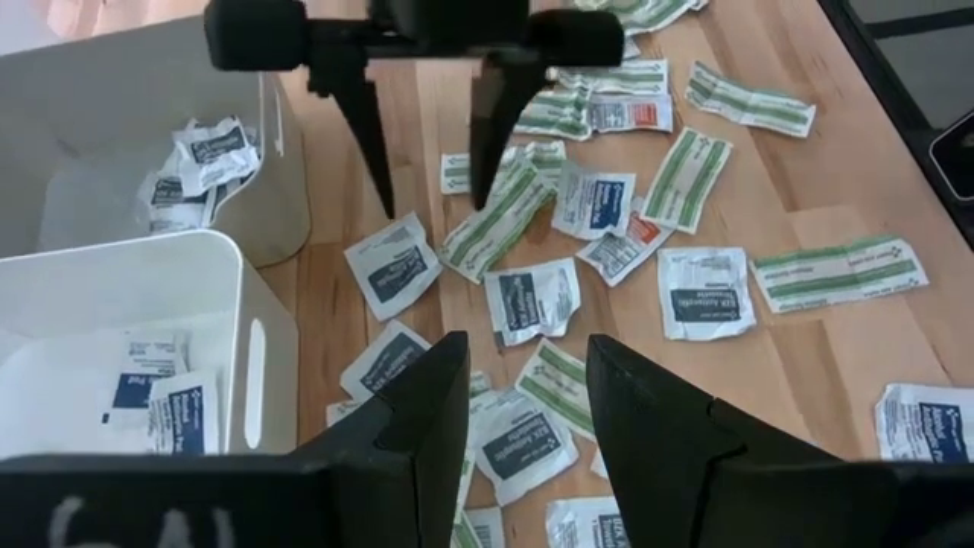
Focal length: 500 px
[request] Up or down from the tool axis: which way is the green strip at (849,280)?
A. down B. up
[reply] A.
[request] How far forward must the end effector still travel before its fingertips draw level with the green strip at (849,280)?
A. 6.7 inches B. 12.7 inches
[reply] A.
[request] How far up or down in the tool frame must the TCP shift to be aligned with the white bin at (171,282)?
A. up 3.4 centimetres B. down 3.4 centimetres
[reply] B.
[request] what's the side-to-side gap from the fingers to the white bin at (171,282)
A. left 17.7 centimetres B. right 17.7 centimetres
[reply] A.
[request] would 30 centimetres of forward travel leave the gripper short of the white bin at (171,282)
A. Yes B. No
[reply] B.
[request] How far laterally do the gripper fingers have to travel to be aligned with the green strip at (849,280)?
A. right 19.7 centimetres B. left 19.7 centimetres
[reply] A.
